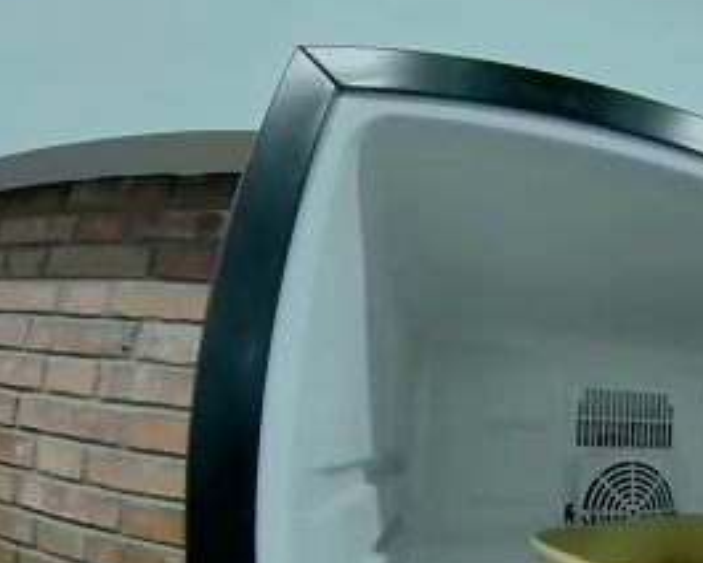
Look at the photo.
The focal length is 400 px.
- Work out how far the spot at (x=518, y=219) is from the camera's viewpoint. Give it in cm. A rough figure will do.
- Relative to the camera, the spot at (x=518, y=219) sits at a depth of 15 cm.
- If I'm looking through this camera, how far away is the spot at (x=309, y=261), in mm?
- The spot at (x=309, y=261) sits 117 mm from the camera.
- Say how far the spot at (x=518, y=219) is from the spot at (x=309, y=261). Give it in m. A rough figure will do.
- The actual distance between the spot at (x=518, y=219) and the spot at (x=309, y=261) is close to 0.08 m.
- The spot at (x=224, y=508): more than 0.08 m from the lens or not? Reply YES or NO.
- YES
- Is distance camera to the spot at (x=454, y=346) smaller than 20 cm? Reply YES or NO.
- NO
